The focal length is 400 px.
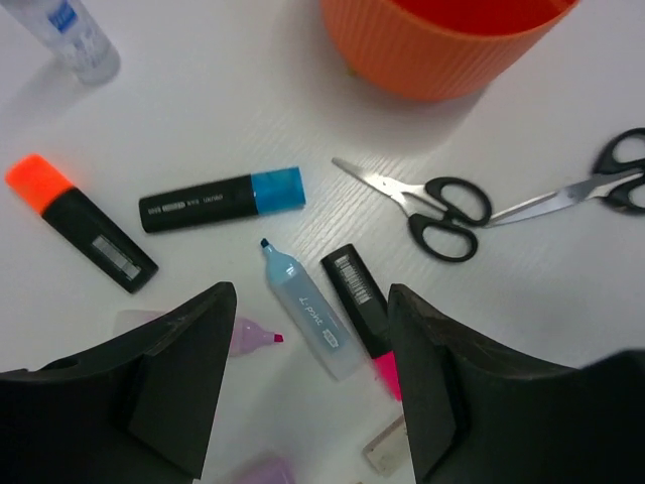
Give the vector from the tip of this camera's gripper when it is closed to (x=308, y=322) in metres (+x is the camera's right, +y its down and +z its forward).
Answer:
(-0.005, 0.032, 0.104)

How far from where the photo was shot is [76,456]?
0.060 metres

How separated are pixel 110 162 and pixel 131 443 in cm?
23.3

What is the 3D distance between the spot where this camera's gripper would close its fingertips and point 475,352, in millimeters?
78

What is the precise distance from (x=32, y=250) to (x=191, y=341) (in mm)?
211

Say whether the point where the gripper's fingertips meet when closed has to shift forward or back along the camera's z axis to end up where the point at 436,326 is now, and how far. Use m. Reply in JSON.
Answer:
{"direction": "back", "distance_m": 0.051}

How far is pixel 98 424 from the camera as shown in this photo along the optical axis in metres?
0.062

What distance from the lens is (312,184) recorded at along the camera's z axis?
0.269 meters

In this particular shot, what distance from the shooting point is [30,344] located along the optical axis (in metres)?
0.243

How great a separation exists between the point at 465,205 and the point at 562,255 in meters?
0.082

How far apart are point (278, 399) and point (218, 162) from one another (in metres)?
0.162

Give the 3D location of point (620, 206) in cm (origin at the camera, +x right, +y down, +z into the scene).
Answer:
(21.7, -3.0, 28.6)

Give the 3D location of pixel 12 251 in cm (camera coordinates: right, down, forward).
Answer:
(-19.9, 0.3, 24.7)

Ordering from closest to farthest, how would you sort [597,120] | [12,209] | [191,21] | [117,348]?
[117,348] → [12,209] → [191,21] → [597,120]

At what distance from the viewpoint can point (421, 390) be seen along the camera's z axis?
0.100 m

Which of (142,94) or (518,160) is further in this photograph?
(518,160)

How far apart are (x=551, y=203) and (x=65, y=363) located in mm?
303

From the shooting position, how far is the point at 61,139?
0.840ft

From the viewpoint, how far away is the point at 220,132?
0.267 m

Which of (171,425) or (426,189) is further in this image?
(426,189)

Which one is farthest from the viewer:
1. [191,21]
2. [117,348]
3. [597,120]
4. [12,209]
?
[597,120]

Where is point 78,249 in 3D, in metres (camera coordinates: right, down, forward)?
(-0.159, 0.002, 0.251)

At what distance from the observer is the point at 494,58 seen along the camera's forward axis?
8.18 inches

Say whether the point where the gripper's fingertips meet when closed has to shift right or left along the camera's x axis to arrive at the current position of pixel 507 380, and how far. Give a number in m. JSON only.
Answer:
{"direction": "right", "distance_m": 0.031}

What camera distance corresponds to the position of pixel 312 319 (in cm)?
25.3

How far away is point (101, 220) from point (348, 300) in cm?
16.3
